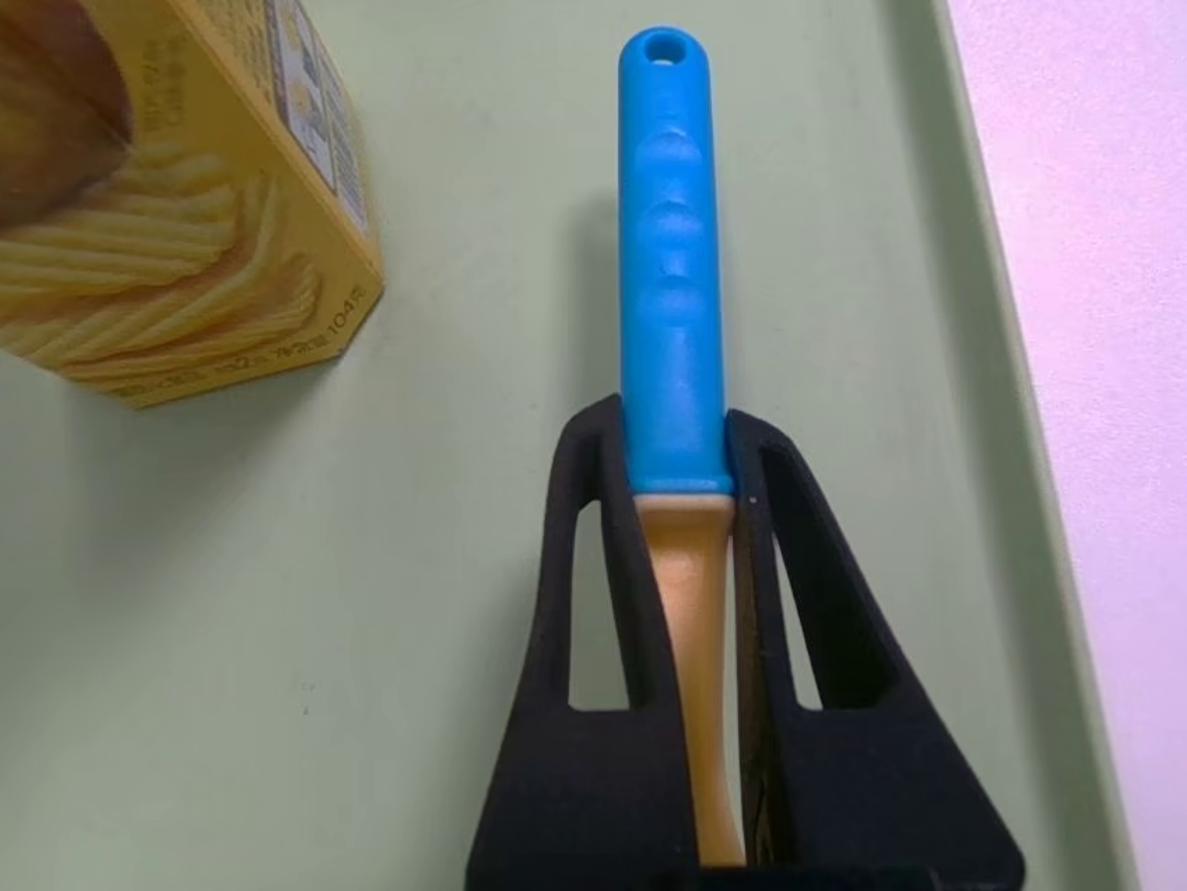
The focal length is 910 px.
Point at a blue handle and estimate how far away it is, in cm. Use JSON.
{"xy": [671, 343], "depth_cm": 14.4}
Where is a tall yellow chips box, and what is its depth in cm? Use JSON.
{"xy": [37, 133], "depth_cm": 8.8}
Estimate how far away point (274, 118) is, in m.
0.117
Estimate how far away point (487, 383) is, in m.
0.162
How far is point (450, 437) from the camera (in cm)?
16.0
